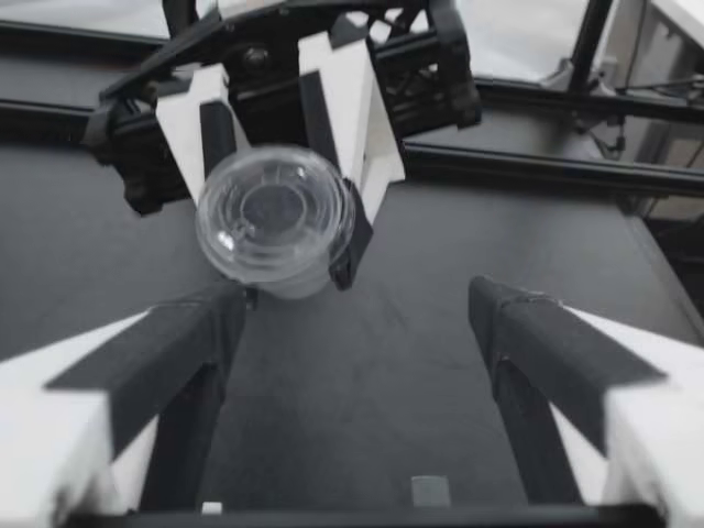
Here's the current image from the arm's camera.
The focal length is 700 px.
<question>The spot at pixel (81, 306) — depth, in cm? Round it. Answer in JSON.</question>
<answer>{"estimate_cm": 42}</answer>
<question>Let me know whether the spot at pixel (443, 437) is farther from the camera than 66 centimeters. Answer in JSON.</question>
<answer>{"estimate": false}</answer>
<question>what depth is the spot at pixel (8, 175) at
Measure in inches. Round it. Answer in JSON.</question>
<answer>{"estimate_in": 20}</answer>
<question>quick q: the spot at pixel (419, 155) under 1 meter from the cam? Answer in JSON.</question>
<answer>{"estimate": true}</answer>
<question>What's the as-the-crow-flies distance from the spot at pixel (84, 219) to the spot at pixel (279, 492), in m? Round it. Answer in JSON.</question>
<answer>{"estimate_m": 0.26}</answer>
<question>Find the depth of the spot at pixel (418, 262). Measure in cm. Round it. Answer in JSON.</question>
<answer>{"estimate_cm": 50}</answer>
